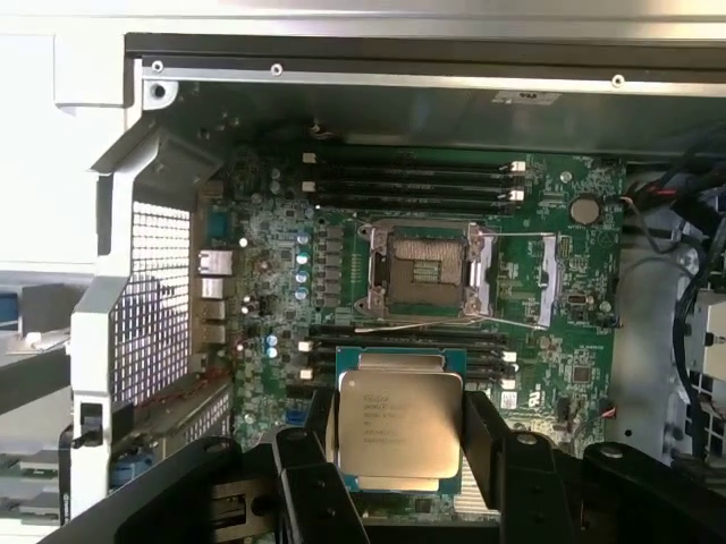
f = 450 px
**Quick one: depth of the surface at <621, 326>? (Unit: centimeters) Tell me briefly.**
The camera is separated from the surface at <621, 326> by 31.7cm.

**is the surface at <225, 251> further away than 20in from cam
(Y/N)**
N

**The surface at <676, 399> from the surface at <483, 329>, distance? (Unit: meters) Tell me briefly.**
Going straight from the surface at <676, 399> to the surface at <483, 329> covers 0.160m.

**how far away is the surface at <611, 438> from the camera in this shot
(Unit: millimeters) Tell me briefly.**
The distance between the lens and the surface at <611, 438> is 352mm.

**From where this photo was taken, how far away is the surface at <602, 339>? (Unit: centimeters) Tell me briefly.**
From where the picture was taken, the surface at <602, 339> is about 33.4cm away.

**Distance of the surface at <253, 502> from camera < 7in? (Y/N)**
Y

